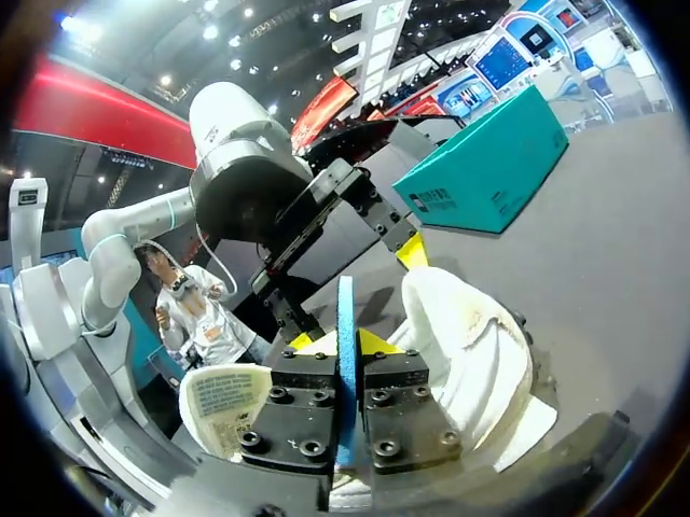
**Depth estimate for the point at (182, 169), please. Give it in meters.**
4.568m or so.

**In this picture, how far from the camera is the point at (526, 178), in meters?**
Close to 0.267m.

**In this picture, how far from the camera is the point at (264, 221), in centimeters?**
Maybe 16.0cm.

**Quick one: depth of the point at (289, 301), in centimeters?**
I'd estimate 17.6cm.

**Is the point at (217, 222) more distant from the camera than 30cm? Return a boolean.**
False

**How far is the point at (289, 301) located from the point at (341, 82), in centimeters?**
Close to 765.0cm.

